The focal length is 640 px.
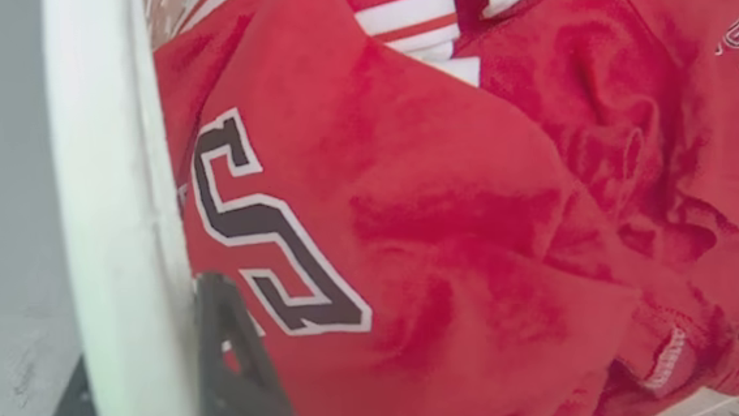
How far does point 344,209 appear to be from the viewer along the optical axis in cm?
18.2

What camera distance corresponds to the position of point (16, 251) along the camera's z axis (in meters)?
0.381

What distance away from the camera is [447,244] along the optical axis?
7.51 inches

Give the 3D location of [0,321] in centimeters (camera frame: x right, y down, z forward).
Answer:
(-23.5, 7.2, 36.9)

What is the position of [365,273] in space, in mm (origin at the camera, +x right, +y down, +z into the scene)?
(-1, 18, 182)

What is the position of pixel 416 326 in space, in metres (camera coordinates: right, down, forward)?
(0.012, 0.033, 0.186)

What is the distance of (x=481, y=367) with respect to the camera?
0.185 meters

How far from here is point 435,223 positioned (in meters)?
0.189

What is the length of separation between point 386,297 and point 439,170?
0.038 m

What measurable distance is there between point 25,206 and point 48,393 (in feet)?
0.413

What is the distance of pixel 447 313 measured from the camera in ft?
0.612

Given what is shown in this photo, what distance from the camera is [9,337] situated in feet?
1.209

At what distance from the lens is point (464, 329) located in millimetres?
186

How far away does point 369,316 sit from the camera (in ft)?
0.599
